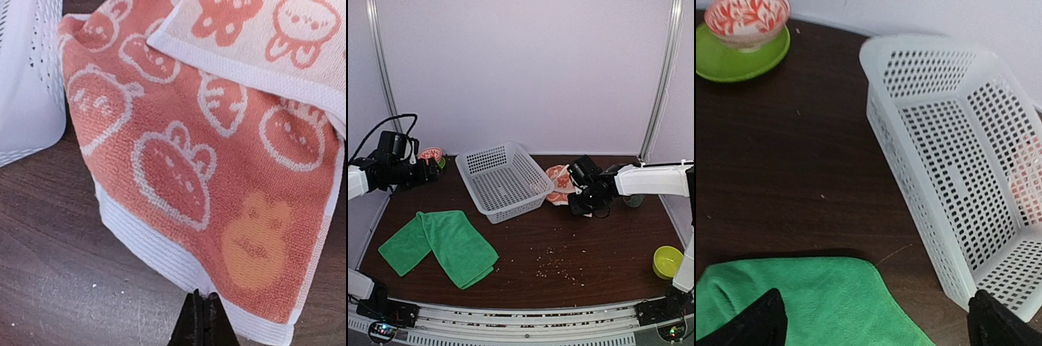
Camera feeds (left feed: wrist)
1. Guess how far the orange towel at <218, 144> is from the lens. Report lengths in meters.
The orange towel at <218, 144> is at a depth of 0.144 m.
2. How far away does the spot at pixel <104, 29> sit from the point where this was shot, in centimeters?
The z-distance from the camera to the spot at pixel <104, 29> is 16.3 cm.
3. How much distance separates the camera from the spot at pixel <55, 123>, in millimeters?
The camera sees the spot at pixel <55, 123> at a depth of 148 mm.
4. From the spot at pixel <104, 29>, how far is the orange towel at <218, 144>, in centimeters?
The Euclidean distance from the spot at pixel <104, 29> to the orange towel at <218, 144> measures 12.6 cm.
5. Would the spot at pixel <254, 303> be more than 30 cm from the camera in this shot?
Nope
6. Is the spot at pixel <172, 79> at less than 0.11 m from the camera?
Nope
